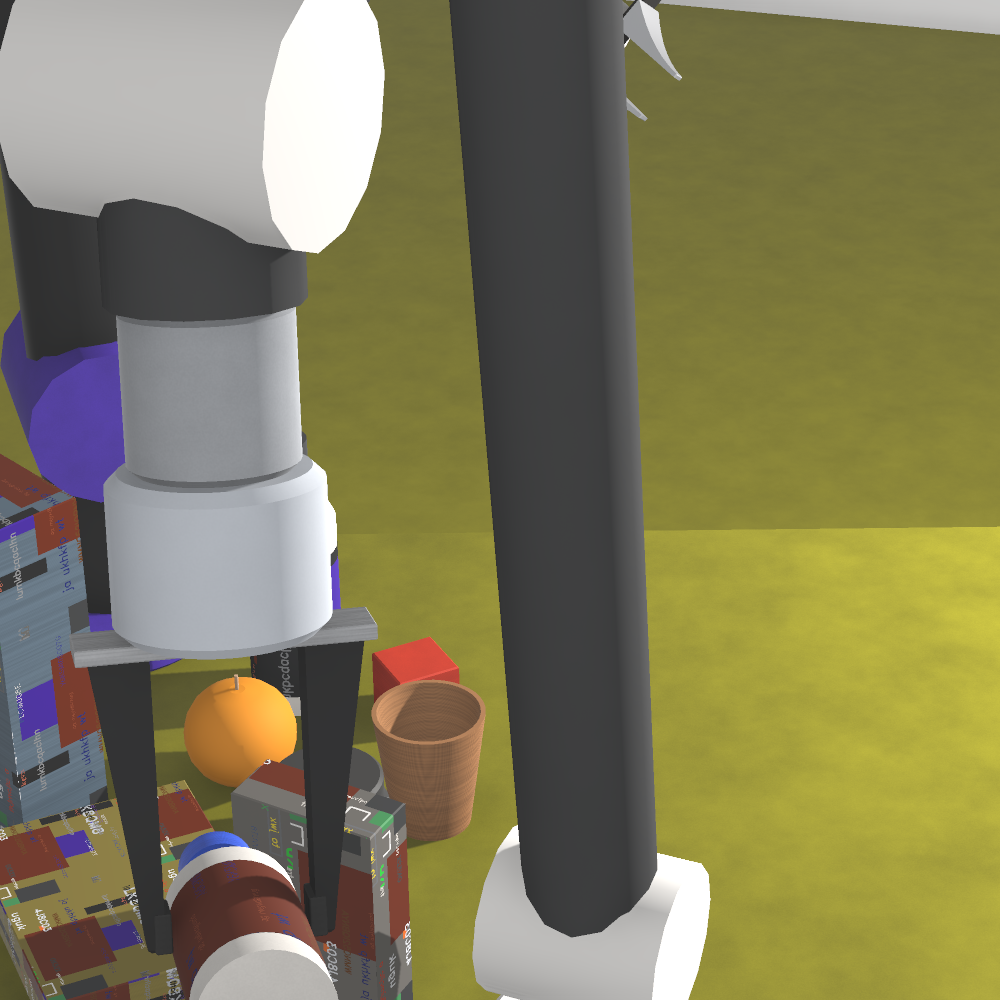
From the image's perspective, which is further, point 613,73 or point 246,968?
point 613,73

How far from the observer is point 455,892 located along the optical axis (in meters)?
1.60

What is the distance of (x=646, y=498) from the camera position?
326.2 cm

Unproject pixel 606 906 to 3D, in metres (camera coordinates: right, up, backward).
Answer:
(0.054, -0.206, -1.346)

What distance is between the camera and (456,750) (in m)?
1.60

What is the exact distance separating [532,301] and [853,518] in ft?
6.98

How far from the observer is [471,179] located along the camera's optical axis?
111.4 cm

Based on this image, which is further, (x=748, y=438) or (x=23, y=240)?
(x=748, y=438)

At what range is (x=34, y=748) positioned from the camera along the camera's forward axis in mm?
1606

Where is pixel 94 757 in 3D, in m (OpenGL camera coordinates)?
(-0.251, -0.160, -1.644)

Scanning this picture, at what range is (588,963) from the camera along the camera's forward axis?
4.453 ft

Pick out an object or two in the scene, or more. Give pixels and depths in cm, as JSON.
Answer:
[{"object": "cup", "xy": [431, 753], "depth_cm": 159.8}]

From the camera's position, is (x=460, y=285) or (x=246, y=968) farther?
(x=460, y=285)

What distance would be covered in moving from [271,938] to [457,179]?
10.770ft

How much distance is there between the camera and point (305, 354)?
3.62 metres

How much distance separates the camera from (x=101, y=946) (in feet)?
4.94

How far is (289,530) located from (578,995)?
53.2cm

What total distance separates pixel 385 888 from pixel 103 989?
7.31 inches
